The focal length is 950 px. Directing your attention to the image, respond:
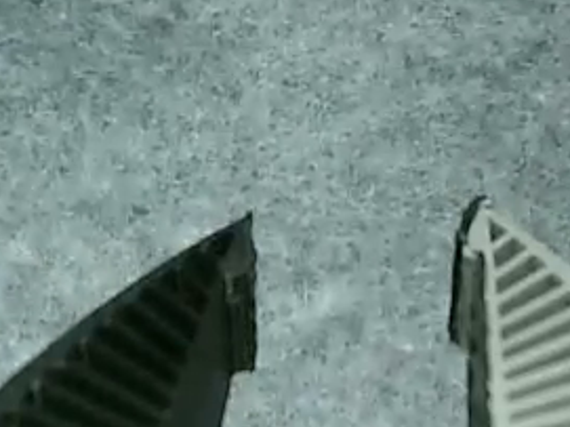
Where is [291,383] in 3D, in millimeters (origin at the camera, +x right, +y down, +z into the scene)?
(1, 33, 192)

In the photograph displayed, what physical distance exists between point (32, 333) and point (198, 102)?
0.186ft

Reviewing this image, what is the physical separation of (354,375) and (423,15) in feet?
0.234

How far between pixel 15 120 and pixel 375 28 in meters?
0.074

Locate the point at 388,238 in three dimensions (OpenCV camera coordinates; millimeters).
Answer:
(20, 5, 187)

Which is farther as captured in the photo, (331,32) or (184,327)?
(331,32)

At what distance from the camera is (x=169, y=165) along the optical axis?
0.188 meters

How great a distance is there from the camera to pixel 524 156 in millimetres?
182

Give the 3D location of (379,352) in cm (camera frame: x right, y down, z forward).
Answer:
(1.9, 2.7, 18.9)

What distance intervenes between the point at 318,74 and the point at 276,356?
56mm

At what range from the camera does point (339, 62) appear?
0.183 metres

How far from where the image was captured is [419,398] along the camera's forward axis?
0.190 metres

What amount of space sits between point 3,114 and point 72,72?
16 mm

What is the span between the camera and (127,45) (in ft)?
0.610

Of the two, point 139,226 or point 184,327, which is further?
point 139,226

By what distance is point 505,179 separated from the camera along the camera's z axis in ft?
0.602

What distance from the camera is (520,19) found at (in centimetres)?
17.9

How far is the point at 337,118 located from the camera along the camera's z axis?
185 mm

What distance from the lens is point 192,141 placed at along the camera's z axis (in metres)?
0.188
